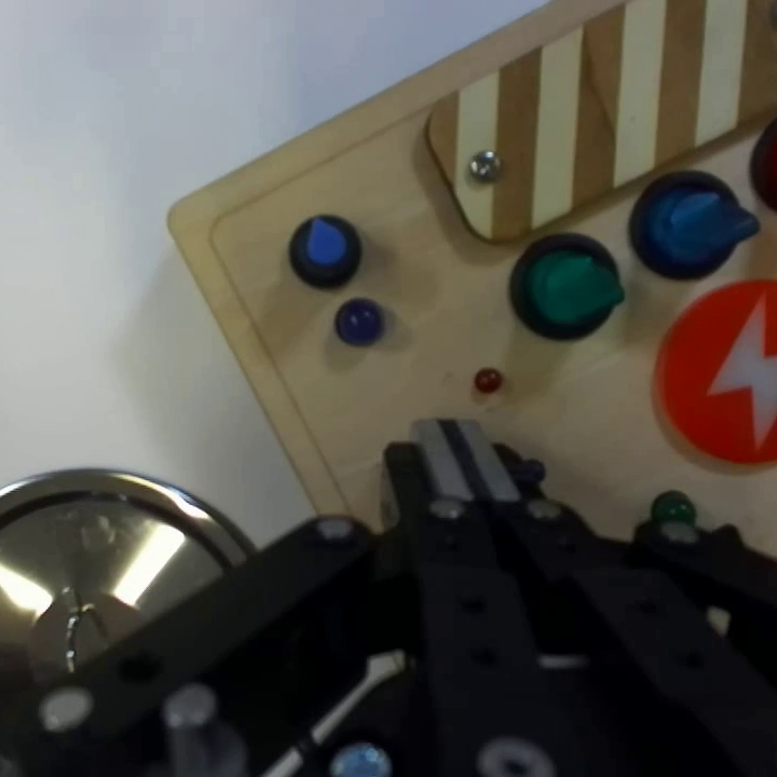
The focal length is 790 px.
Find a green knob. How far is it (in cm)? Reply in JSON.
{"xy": [573, 289], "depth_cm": 15.5}
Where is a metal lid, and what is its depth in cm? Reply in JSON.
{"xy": [89, 546], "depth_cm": 20.8}
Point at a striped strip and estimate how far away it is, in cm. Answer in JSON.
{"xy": [477, 122], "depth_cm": 15.7}
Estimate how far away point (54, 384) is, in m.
0.21
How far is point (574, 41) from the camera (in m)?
0.15
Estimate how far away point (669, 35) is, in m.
0.15
